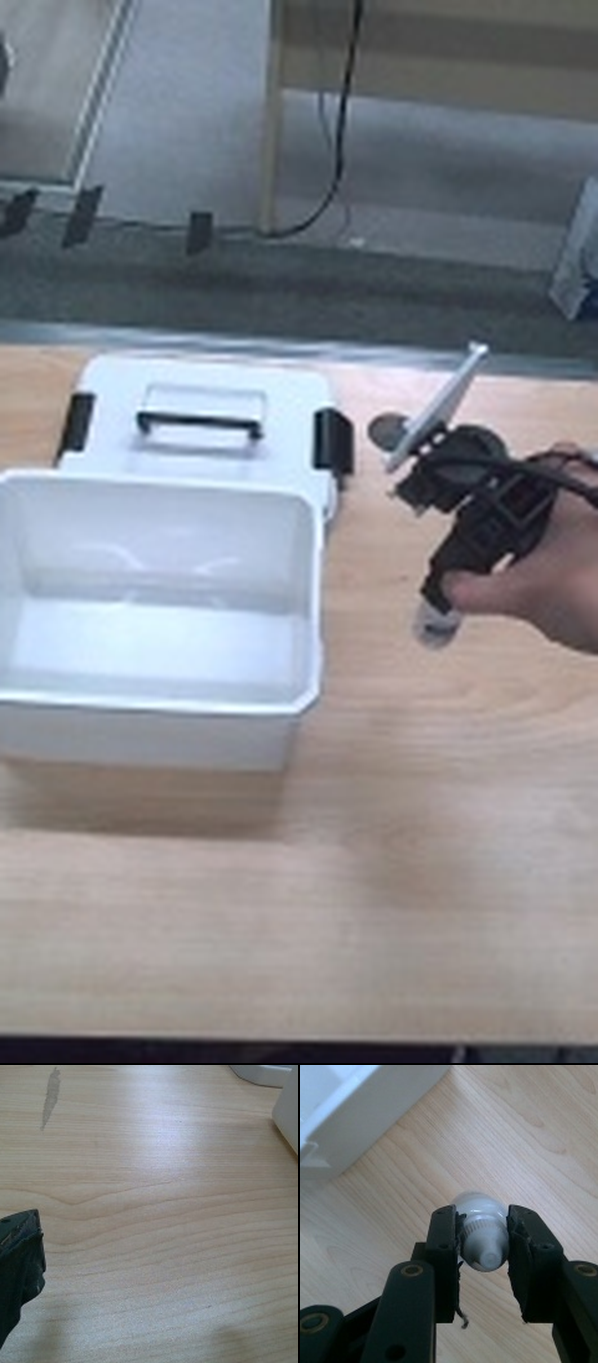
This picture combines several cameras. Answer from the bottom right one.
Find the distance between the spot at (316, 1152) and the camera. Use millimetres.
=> about 149 mm
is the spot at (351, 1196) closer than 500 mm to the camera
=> yes
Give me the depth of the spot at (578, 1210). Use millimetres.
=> about 259 mm
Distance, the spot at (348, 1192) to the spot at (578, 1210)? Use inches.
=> about 8.6 in
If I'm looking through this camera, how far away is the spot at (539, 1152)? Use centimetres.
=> about 25.1 cm
